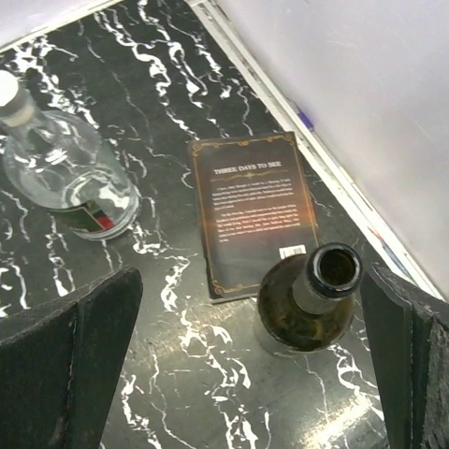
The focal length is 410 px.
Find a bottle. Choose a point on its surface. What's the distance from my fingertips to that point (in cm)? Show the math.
Where the fingertips would meet: at (251, 276), depth ≈ 14.9 cm
Bottle: at (64, 170), depth ≈ 36.3 cm
Ahead = object depth - fingertip depth = 36.3 - 14.9 = 21.4 cm
Right of the fingertips ≈ -18.0 cm
Down from the fingertips ≈ -7.0 cm
Straight-line distance = √(ahead² + right² + down²) = √(21.4² + (-18.0)² + (-7.0)²) = 28.8 cm
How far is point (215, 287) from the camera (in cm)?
46.9
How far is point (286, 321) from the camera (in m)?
0.28
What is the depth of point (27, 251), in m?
0.49
